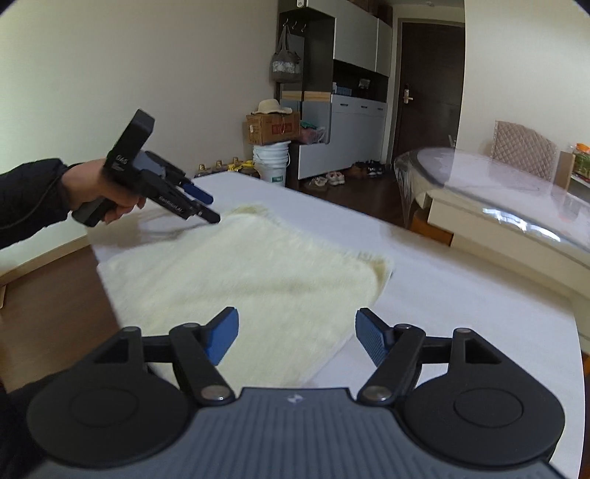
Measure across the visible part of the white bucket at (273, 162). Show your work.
Actual size ≈ 27.6 cm
Edge pixels: (253, 163), (287, 163)
Size in pixels = 287 − 253 = 34 px
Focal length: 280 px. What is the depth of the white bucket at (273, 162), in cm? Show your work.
Distance from the camera = focal length × actual size ÷ size in pixels = 280 × 27.6 ÷ 34 = 227.3 cm
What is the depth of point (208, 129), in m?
1.902
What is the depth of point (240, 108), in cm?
202.7
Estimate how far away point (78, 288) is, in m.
1.203
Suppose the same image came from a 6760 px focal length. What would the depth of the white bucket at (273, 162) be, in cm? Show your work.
Distance from the camera = focal length × actual size ÷ size in pixels = 6760 × 27.6 ÷ 34 = 5487.5 cm
